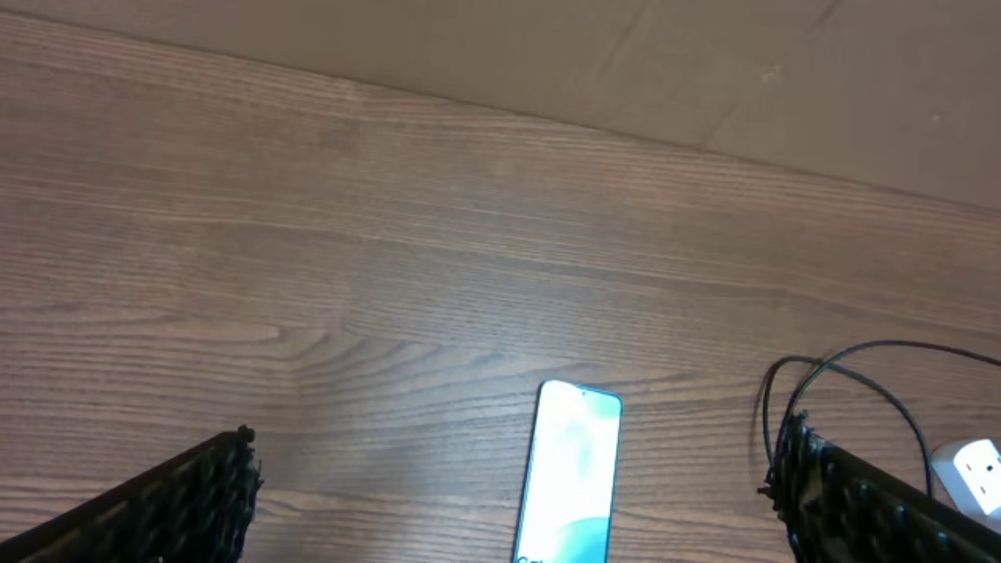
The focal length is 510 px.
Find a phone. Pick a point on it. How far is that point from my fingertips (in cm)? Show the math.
Where the fingertips would meet: pixel (496, 462), depth ≈ 9.5 cm
Phone: pixel (565, 526), depth ≈ 40.7 cm
Ahead = object depth - fingertip depth = 40.7 - 9.5 = 31.2 cm
Right of the fingertips ≈ 5.2 cm
Down from the fingertips ≈ 16.2 cm
Distance = √(ahead² + right² + down²) = √(31.2² + 5.2² + 16.2²) = 35.5 cm
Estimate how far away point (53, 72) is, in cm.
43.9
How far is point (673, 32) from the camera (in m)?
0.426
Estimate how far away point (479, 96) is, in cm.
51.5
